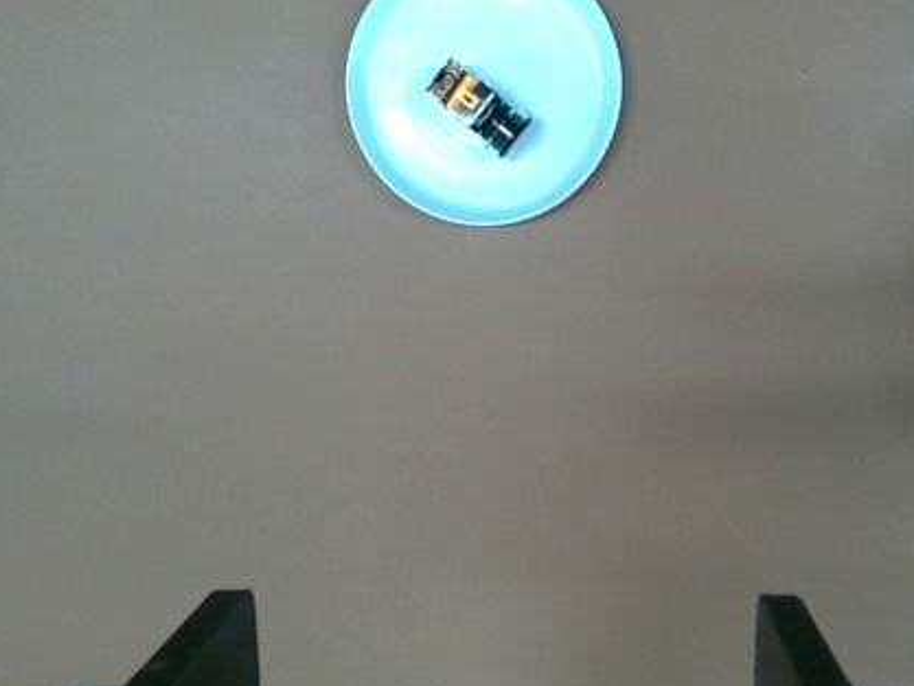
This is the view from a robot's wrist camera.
Q: Tell me the horizontal and vertical moves to align the end effector with the orange switch.
A. left: 4.2 centimeters; down: 16.5 centimeters B. right: 4.2 centimeters; up: 16.5 centimeters C. left: 4.2 centimeters; up: 16.5 centimeters D. right: 4.2 centimeters; down: 16.5 centimeters
A: C
Q: What's the approach distance from the fingertips to the orange switch?
A. 18.7 centimeters B. 40.0 centimeters
A: B
